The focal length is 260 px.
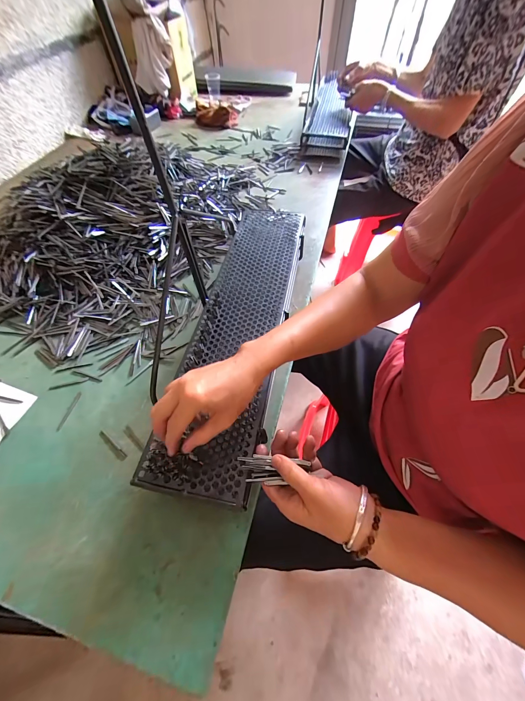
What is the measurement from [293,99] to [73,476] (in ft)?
5.707

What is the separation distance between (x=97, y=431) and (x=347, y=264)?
1323 mm

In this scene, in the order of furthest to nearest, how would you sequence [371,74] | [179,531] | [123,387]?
[371,74]
[123,387]
[179,531]

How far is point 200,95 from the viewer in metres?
1.286

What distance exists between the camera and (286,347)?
1.046 feet

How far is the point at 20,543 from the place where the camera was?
0.359m

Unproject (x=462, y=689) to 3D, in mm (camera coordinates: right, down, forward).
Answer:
(513, 867, 674)

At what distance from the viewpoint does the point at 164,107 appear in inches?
46.77

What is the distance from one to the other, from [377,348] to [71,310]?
64.3 cm

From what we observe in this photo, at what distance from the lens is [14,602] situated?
0.323m

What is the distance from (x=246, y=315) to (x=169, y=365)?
174 mm

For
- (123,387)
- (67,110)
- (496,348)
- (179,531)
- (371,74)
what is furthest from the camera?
(67,110)

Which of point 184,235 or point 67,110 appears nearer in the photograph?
point 184,235

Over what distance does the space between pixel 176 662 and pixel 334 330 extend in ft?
1.368

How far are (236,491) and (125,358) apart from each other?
340 mm

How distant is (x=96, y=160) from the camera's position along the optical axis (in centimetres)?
62.8

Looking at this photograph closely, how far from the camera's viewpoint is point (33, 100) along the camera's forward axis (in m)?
0.959

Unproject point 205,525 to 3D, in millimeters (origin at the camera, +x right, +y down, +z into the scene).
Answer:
(-77, 235, 357)

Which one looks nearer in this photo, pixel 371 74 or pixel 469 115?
pixel 469 115

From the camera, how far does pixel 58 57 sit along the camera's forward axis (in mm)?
1033

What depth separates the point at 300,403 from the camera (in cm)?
109.8

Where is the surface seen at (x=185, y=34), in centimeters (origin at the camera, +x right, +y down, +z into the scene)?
(-37.5, -155.2, 130.8)

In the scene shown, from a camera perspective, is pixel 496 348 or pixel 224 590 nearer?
pixel 496 348
